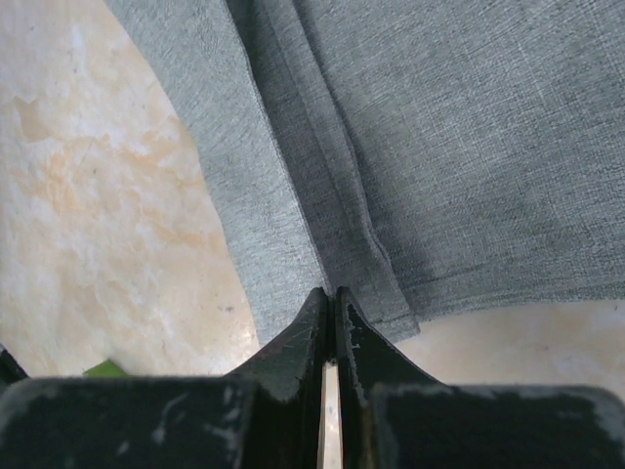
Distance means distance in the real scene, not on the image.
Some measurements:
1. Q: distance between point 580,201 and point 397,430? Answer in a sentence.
It comes to 11.5 centimeters.
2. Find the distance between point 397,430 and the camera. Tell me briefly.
About 3.1 centimeters from the camera.
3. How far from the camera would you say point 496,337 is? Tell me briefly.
Estimated at 15.0 centimeters.
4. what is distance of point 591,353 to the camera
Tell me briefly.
13.3 centimeters from the camera.
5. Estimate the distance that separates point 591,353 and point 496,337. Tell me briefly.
3.1 centimeters or so.
